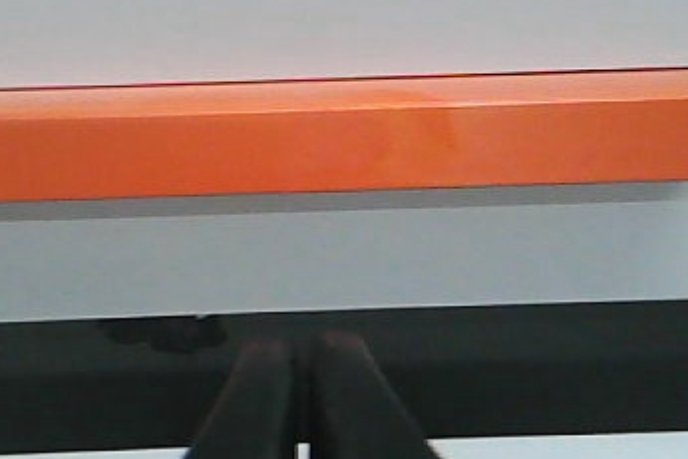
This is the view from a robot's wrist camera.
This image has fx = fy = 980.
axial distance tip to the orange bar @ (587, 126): 0.113 meters
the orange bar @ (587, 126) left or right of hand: right
